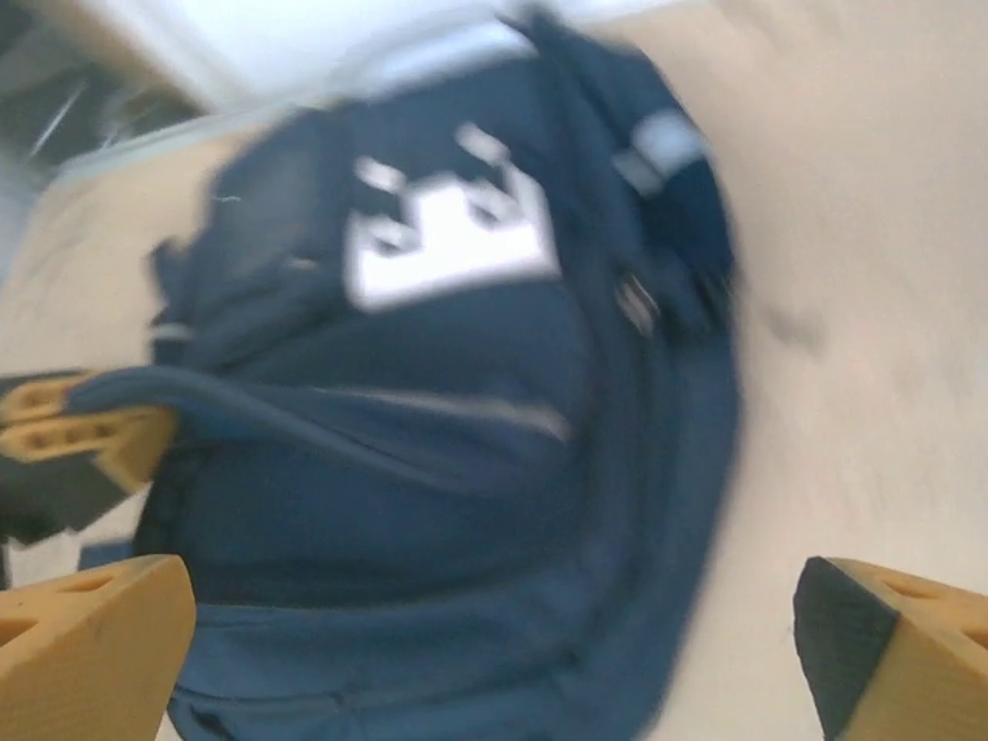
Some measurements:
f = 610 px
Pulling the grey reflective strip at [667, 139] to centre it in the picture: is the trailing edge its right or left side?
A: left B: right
B
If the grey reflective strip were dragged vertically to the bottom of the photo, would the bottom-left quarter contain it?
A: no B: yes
A
